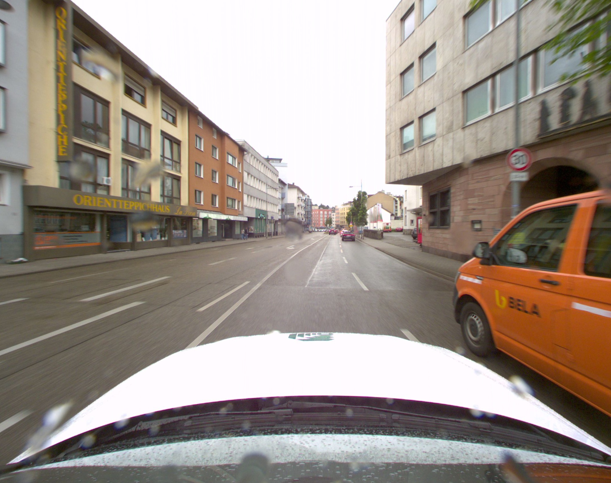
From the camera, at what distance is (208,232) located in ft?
116

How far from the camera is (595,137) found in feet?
25.6

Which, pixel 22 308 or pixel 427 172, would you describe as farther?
pixel 427 172

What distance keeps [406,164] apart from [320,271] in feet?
31.0

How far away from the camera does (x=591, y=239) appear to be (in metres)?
2.03

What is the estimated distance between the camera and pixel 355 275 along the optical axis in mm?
9842

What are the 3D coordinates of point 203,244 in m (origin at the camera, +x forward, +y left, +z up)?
(28.17, 10.47, -0.26)

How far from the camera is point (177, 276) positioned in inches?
367

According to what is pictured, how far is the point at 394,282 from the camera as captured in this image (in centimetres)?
859

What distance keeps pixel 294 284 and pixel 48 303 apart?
5.61 meters

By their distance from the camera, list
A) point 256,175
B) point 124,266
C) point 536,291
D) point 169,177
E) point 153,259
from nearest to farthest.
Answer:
1. point 536,291
2. point 124,266
3. point 153,259
4. point 169,177
5. point 256,175

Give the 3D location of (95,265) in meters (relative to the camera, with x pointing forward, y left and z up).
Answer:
(13.42, 10.16, -1.12)

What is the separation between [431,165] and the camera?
14.0 meters

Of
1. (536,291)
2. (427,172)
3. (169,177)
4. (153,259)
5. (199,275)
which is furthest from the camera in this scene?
(169,177)

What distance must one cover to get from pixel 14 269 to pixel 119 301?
9336 mm

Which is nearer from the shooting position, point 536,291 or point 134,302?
point 536,291

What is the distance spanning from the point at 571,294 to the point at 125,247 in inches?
865

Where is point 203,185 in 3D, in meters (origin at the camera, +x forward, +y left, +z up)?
(28.61, 10.71, 5.78)

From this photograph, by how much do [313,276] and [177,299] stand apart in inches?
180

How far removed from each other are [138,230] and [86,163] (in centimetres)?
573

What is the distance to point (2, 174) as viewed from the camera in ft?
38.3

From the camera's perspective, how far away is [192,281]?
327 inches

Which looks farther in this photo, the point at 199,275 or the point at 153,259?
the point at 153,259
